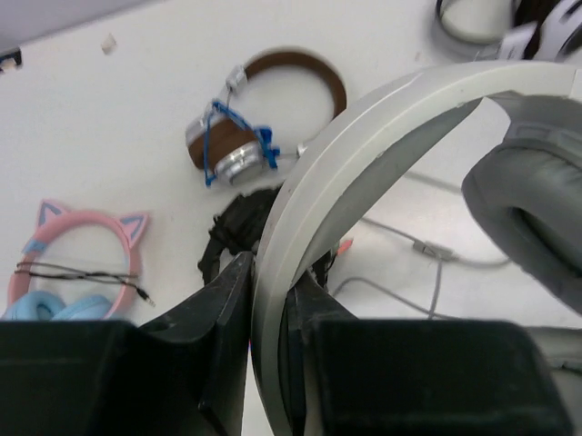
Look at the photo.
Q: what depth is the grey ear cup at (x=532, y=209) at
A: Approximately 14 cm
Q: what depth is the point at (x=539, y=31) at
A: Approximately 40 cm
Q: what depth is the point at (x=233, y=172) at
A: Approximately 43 cm
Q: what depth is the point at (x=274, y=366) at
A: Approximately 11 cm
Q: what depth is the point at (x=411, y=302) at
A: Approximately 44 cm
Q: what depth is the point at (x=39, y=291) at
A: Approximately 47 cm
